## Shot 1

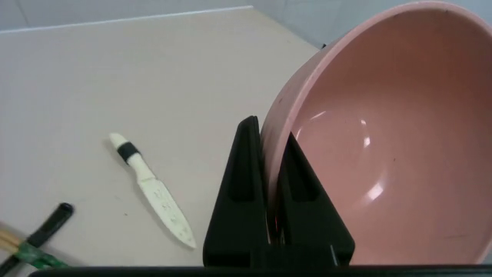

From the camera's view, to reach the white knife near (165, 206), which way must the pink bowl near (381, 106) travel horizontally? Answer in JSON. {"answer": "left"}
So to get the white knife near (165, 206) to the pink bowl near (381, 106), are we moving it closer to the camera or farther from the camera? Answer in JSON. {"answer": "closer"}
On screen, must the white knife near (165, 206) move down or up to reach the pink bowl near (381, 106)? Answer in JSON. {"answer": "up"}
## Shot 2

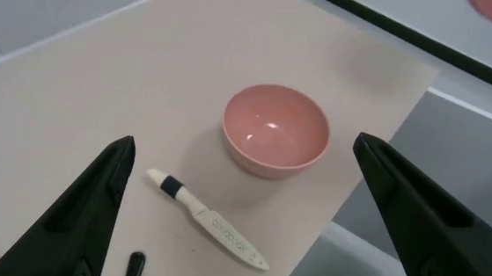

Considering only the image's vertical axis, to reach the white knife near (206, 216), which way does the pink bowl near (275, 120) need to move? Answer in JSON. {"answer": "down"}
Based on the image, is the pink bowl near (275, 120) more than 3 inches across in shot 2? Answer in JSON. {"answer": true}
